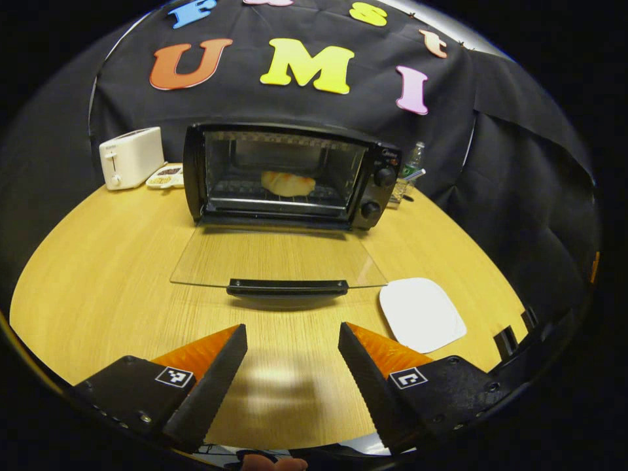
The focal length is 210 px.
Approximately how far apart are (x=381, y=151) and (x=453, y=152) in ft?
2.569

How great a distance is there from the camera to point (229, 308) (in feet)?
0.697

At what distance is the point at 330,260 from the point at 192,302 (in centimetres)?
20.7

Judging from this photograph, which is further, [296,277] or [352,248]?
[352,248]

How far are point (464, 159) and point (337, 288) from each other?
102.1 cm

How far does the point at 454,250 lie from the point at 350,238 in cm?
26.6

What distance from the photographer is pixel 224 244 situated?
0.304 meters

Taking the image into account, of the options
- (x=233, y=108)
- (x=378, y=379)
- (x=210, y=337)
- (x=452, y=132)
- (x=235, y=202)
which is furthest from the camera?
(x=452, y=132)

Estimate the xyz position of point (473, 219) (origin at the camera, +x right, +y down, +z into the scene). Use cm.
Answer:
(76.4, -9.3, 78.5)

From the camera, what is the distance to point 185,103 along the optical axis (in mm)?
495

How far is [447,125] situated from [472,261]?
2.385 feet

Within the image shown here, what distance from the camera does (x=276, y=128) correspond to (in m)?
0.240

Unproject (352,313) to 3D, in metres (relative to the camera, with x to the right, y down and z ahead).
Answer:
(0.049, 0.108, 0.240)

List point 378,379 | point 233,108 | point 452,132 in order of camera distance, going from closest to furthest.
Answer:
point 378,379 → point 233,108 → point 452,132

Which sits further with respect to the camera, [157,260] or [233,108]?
[233,108]

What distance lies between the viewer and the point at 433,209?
1.973 feet

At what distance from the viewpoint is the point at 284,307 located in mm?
230

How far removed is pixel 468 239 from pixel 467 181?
0.530 m

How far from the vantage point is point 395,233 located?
42.5cm

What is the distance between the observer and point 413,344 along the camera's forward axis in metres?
0.200

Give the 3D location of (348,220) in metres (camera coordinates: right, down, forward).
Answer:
(0.062, -0.031, 0.363)

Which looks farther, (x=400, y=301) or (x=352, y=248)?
(x=352, y=248)

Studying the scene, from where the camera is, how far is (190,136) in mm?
219
